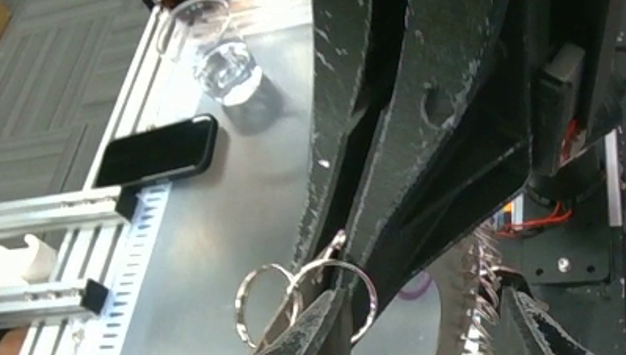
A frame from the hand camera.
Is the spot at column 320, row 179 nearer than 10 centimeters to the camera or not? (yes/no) No
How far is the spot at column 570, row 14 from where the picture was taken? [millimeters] 153 millimeters, roughly.
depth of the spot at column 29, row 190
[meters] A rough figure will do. It's about 2.30 meters away.
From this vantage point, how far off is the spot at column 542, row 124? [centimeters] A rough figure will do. It's about 17 centimeters away.
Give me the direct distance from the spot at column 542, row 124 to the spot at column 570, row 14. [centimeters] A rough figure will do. It's about 3 centimeters.
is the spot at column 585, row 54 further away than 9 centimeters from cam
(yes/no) Yes
